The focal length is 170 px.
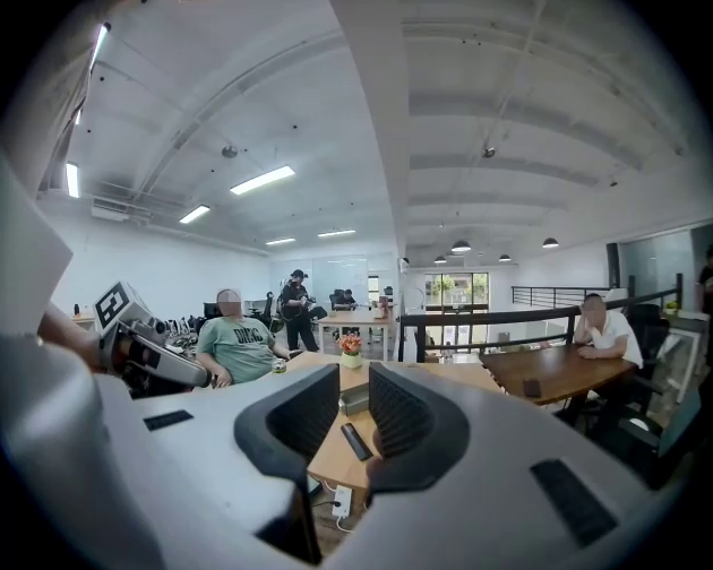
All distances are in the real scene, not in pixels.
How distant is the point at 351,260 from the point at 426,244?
3.149m

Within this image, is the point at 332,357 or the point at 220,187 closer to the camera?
the point at 332,357

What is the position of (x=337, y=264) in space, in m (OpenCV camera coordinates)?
(-0.662, -0.743, 5.978)

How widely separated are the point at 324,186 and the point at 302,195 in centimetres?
68.7

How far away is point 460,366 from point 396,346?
2.407 metres

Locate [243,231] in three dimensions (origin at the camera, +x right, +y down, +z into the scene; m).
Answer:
(-3.968, -1.886, 5.222)

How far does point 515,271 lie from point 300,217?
7879 mm

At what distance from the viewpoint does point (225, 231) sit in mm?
4619

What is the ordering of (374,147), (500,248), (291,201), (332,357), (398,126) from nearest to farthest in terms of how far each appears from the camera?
1. (398,126)
2. (332,357)
3. (374,147)
4. (291,201)
5. (500,248)

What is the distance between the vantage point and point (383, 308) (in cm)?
245.6

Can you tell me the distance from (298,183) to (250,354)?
3.800m

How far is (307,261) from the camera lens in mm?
6111

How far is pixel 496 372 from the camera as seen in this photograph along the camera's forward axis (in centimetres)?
73.8

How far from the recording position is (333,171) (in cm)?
318.2

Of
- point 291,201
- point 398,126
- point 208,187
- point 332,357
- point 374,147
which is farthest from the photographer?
point 291,201

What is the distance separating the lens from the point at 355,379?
831 mm

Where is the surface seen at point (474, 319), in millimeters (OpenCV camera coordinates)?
(863, 255, 1090)

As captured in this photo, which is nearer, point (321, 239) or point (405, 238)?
point (405, 238)

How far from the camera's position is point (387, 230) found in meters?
5.558

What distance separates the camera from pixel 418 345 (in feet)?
3.911

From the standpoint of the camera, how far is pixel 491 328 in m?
5.809

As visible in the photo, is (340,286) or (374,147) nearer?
(374,147)

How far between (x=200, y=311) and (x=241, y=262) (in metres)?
2.160
